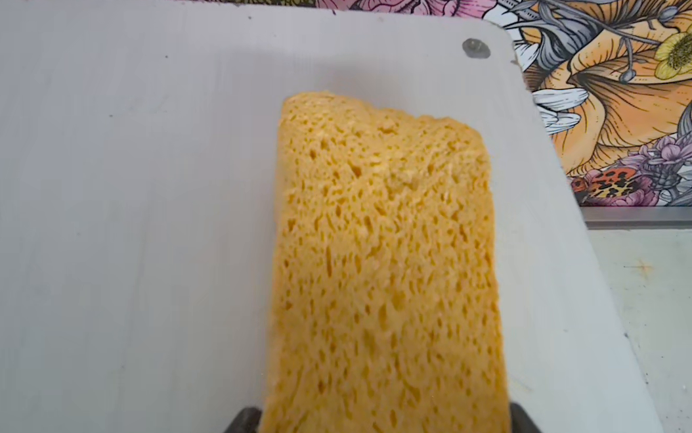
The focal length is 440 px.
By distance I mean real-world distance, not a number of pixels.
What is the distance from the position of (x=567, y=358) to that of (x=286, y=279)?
8.3 centimetres

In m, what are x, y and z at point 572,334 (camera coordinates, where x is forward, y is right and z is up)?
(0.126, 0.066, -0.032)

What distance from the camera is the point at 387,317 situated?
92 mm

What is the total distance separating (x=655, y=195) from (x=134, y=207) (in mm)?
679

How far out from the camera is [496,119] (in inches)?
6.43

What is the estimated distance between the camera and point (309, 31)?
0.177m

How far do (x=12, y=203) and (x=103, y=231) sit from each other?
0.086 feet

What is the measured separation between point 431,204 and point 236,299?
58 millimetres

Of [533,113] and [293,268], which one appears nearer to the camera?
[293,268]

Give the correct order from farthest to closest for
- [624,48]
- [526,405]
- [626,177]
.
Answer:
1. [626,177]
2. [624,48]
3. [526,405]

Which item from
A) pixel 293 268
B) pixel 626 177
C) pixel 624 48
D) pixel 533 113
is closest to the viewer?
pixel 293 268

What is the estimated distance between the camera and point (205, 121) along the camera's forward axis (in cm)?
15.0

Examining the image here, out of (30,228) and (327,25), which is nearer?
(30,228)

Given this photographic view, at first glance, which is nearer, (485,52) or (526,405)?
(526,405)

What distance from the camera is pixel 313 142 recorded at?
0.112 m

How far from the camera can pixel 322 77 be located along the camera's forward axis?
0.543 ft

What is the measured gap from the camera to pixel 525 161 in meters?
0.155

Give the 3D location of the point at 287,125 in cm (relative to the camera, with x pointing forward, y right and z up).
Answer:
(11.6, -1.5, 2.3)

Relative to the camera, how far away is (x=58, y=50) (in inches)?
6.25

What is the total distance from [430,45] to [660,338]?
1.659 feet

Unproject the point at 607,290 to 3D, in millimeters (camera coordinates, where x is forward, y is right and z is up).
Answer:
(134, 82, -21)

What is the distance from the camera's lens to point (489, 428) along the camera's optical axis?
0.084 m

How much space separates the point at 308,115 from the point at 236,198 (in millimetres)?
37
